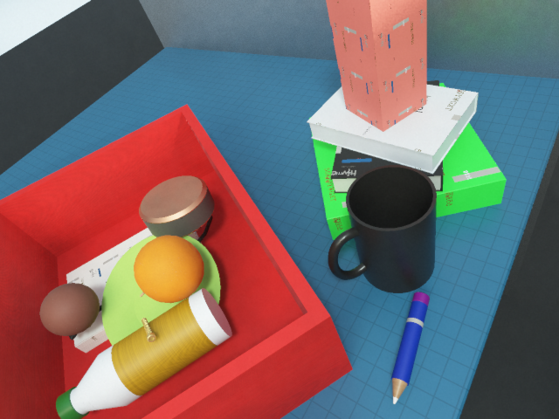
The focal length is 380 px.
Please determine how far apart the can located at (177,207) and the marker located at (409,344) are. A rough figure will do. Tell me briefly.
Around 11 inches.
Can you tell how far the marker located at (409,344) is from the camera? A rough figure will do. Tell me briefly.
That's 14 inches.
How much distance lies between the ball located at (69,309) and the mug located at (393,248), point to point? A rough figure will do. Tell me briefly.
Straight line: 13 inches.
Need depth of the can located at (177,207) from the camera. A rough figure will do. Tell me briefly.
Around 17 inches.
